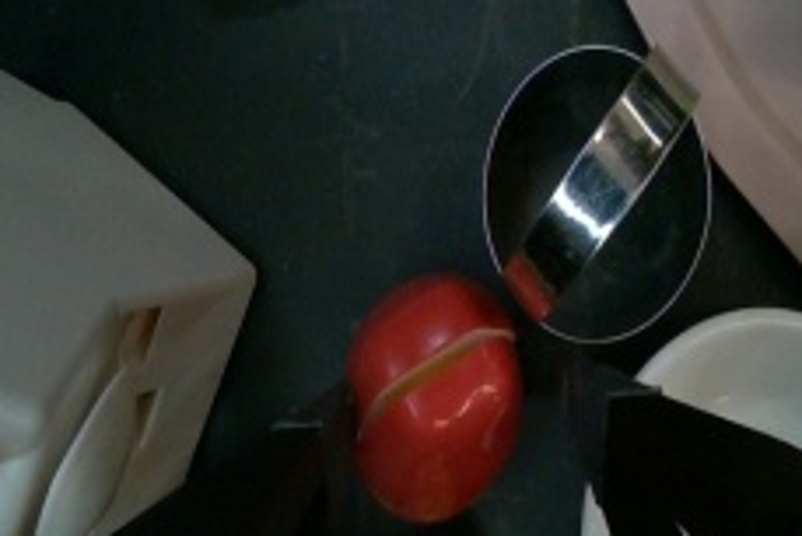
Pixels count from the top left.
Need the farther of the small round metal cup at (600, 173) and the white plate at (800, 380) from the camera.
the white plate
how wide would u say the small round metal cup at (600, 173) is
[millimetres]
around 65 millimetres
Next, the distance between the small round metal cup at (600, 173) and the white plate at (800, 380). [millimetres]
around 96 millimetres
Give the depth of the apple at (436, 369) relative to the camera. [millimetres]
around 139 millimetres
